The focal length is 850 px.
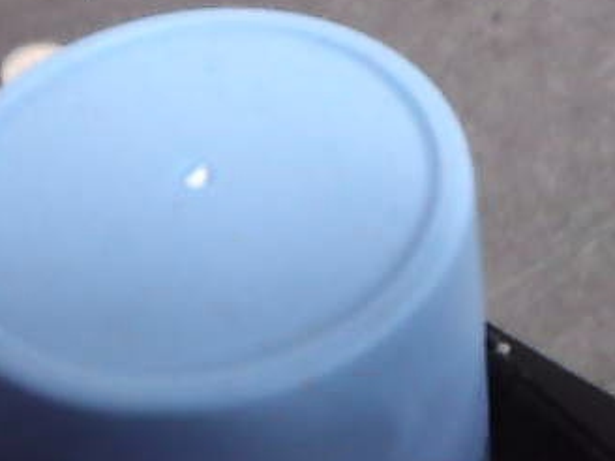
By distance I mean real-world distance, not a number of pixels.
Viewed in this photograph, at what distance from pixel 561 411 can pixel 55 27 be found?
16.41 inches

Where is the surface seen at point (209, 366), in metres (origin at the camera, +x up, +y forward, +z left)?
(-0.011, 0.072, 0.008)

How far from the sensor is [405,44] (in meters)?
0.455

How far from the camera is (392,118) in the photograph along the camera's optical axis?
88mm

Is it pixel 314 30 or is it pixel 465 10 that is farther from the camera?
pixel 465 10

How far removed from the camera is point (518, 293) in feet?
1.157

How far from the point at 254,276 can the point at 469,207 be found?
0.071 feet

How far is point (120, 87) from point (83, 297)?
0.027 metres

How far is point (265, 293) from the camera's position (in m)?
0.076

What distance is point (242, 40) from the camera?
0.096m

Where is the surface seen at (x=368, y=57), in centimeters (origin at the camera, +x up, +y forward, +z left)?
(1.9, 9.3, -0.7)

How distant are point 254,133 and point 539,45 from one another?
1.312 ft

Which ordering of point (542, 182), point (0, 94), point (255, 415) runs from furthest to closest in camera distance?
point (542, 182), point (0, 94), point (255, 415)

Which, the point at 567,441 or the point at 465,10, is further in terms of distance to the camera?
the point at 465,10

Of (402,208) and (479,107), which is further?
(479,107)

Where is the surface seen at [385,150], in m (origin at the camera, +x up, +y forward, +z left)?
(0.008, 0.085, -0.008)

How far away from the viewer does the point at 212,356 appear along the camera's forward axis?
0.073 metres

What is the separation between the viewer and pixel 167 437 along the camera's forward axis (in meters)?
0.072

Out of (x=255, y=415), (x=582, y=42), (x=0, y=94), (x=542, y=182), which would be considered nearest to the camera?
(x=255, y=415)

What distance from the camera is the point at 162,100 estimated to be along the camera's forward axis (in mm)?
91

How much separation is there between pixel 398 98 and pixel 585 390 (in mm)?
47

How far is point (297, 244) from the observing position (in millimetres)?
79
